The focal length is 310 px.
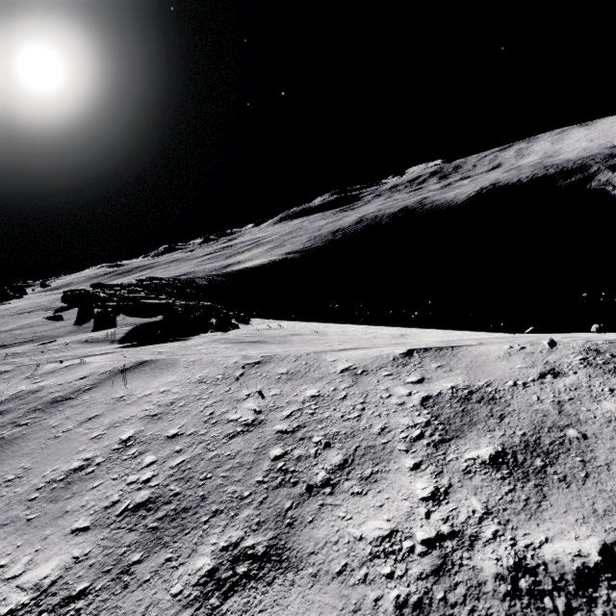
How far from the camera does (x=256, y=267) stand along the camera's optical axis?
60.9 meters

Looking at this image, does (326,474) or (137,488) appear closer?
(326,474)

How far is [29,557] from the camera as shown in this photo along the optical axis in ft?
4.15

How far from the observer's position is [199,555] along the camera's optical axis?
1.11 meters

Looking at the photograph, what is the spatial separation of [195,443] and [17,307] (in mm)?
29993

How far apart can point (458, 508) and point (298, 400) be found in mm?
1088

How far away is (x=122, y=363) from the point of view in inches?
139

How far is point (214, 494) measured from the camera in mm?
1382

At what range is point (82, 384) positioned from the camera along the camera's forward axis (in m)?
3.13

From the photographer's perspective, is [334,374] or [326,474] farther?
[334,374]

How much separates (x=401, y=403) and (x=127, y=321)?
11.5 meters

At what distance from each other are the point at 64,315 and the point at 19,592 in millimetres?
14410

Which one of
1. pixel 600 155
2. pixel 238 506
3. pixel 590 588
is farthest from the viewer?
pixel 600 155

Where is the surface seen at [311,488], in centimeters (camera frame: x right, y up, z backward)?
(1, -61, -104)

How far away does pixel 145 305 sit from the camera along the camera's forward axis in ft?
25.4

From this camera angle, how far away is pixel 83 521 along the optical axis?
139cm

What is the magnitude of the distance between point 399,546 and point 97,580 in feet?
3.51

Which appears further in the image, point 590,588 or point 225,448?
point 225,448

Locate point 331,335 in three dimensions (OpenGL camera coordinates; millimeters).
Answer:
(541, -629, -7066)

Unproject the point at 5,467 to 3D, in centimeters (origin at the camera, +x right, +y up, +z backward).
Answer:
(-192, -101, -196)

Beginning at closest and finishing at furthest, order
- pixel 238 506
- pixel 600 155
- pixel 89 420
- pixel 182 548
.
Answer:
pixel 182 548
pixel 238 506
pixel 89 420
pixel 600 155

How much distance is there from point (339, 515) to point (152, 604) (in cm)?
65

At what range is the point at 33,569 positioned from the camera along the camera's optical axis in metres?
1.21
